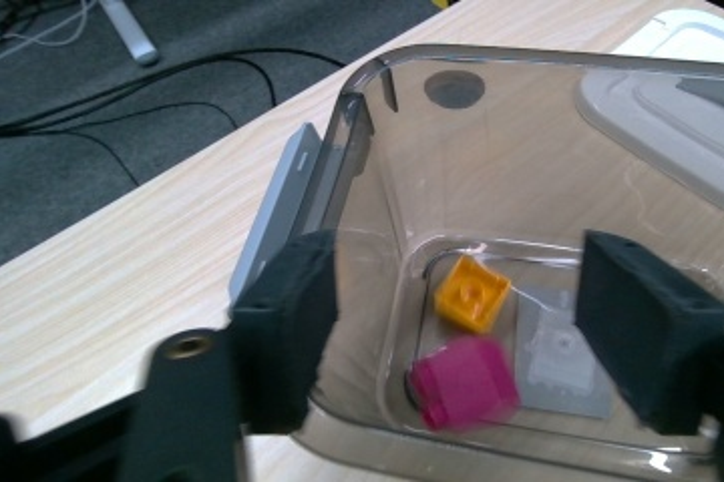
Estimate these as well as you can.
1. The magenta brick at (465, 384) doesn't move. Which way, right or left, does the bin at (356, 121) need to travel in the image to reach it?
right
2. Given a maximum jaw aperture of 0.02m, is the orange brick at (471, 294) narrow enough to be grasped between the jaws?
Nope.
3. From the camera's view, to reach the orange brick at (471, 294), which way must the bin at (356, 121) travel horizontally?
right
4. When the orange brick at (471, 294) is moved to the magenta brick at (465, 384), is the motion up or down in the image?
down
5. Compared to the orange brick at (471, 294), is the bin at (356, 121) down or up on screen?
up
